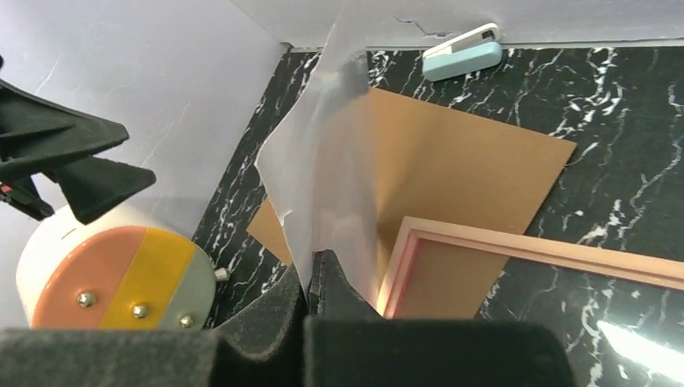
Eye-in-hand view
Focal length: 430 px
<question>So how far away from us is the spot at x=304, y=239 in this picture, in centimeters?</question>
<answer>13.4 centimeters</answer>
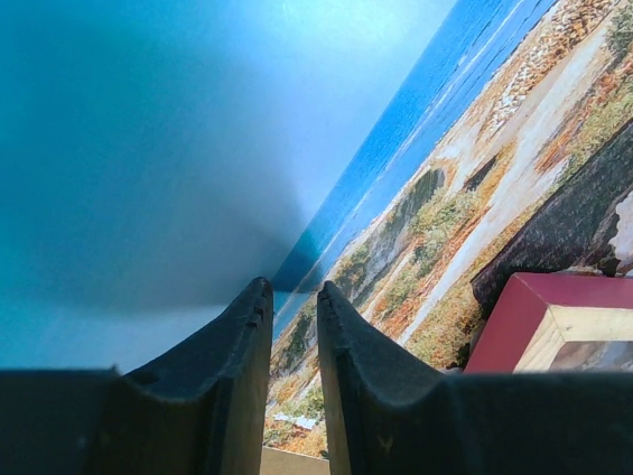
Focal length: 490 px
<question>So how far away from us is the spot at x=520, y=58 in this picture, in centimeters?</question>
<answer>13.1 centimeters</answer>
